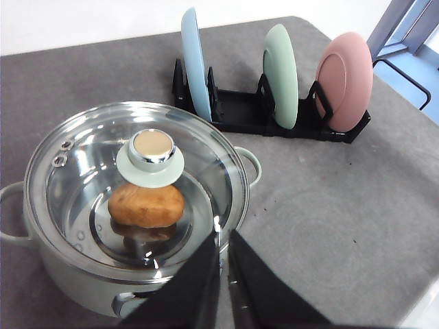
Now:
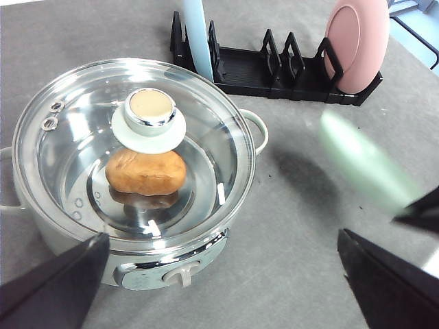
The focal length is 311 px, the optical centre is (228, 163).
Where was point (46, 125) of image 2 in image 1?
[56, 162]
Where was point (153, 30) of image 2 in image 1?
[156, 75]
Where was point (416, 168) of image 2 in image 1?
[408, 202]
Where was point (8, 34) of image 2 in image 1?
[22, 78]
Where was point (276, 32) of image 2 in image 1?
[270, 76]
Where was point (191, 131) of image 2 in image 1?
[190, 167]
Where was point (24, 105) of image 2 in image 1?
[34, 143]
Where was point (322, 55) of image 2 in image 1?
[313, 96]
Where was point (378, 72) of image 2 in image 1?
[366, 113]
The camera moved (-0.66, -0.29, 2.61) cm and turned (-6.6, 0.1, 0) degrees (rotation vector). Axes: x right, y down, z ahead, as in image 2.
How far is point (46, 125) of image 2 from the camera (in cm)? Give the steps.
In image 1: (56, 162)
Lens distortion: small
Corrected for the turn = (56, 162) rotated by (6.6, -0.1, 0) degrees = (54, 126)
Parallax in x = 54 - 46 = 8 px, too small to triangulate
Depth by eye ~ 32.5 cm
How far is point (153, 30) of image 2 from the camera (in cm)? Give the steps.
In image 1: (156, 75)
Lens distortion: small
Corrected for the turn = (156, 75) rotated by (6.6, -0.1, 0) degrees = (152, 35)
Parallax in y = 35 - 30 = 5 px, too small to triangulate
Depth by eye ~ 65.1 cm
